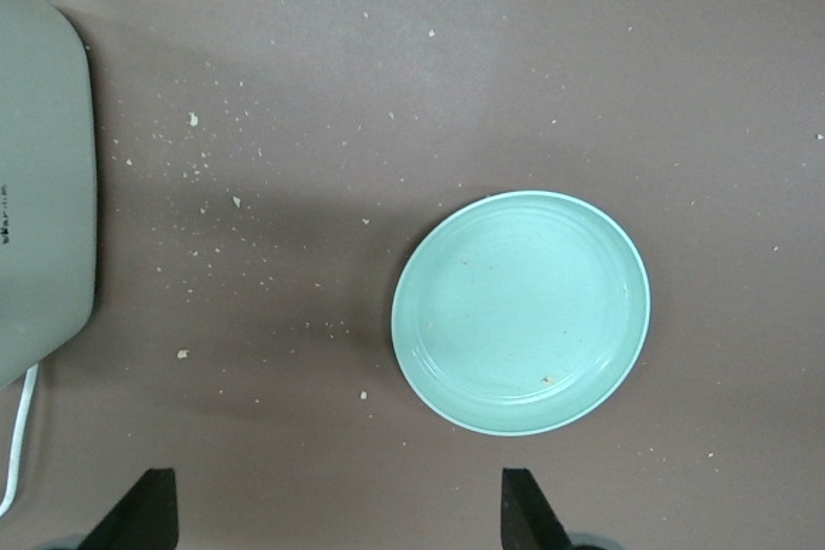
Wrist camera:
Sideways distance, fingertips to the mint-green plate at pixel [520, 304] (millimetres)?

125 mm to the right, approximately.

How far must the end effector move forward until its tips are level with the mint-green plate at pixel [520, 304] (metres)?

About 0.275 m.

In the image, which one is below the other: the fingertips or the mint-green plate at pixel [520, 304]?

In the image, the fingertips are below the mint-green plate at pixel [520, 304].

